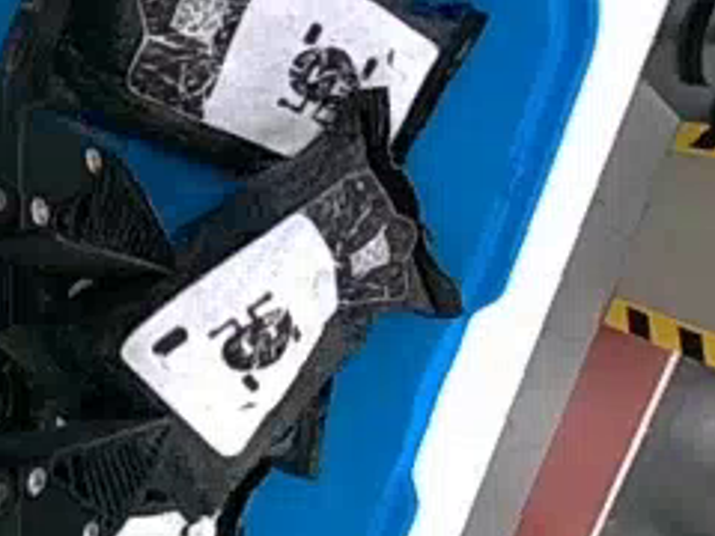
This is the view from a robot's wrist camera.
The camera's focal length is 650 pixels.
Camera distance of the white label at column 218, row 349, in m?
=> Around 0.196 metres.
